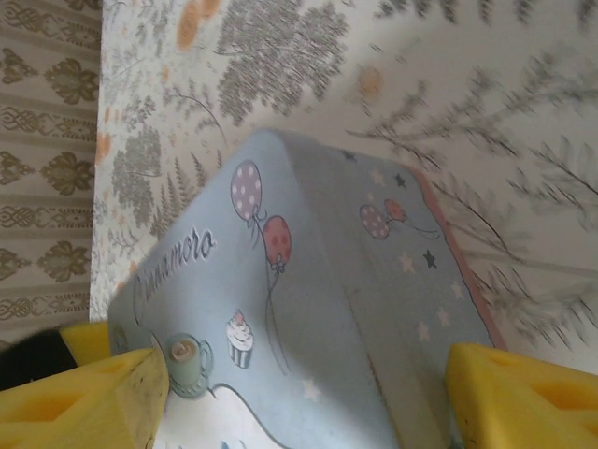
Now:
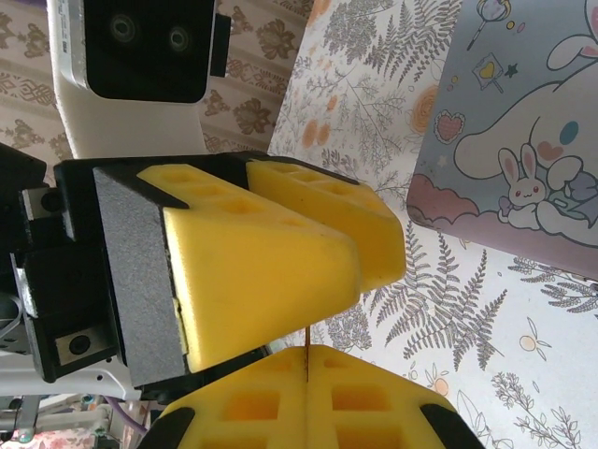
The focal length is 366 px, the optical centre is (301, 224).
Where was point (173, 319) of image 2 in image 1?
out of view
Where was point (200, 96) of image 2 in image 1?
moved
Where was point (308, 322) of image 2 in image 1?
moved
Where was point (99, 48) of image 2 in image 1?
moved
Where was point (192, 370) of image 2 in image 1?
moved
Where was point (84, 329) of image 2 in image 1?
out of view
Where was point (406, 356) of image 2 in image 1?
out of view
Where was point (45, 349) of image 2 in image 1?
moved
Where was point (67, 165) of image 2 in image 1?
moved
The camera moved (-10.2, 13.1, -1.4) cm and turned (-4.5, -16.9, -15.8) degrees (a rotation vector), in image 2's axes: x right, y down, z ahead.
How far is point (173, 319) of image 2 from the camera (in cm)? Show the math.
Same point in image 1: out of view, so can't triangulate
Depth by eye ~ 7.4 cm
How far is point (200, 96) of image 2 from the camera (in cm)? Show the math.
Same point in image 1: it moved, so can't triangulate
Depth by eye ~ 13.8 cm
